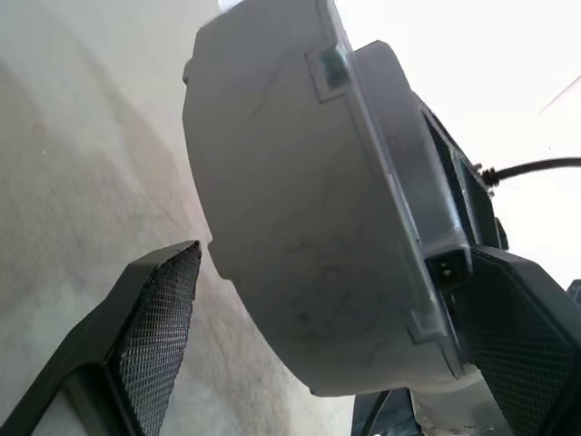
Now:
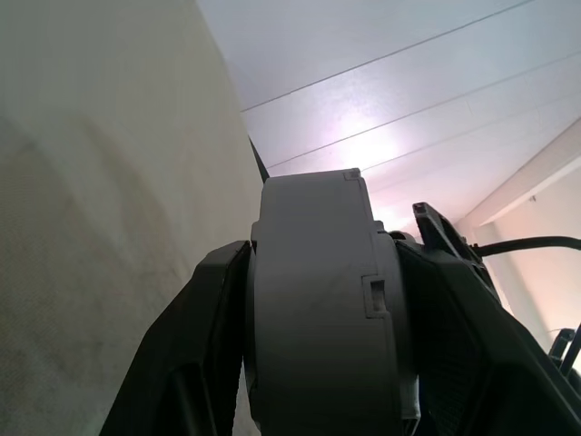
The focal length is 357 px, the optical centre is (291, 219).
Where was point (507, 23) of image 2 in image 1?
out of view
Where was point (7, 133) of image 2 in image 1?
out of view
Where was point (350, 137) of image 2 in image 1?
hidden
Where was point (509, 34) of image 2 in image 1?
out of view
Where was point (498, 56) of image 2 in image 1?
out of view
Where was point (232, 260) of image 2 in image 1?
on the gripper
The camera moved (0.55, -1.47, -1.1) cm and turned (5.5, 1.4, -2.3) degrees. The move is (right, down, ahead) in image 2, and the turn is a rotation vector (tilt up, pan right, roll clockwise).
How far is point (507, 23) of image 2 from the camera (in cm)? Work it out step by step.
In image 1: out of view, so can't triangulate
Depth by eye ~ 79.0 cm
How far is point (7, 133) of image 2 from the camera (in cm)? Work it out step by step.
In image 1: out of view, so can't triangulate
Depth by eye ~ 10.8 cm
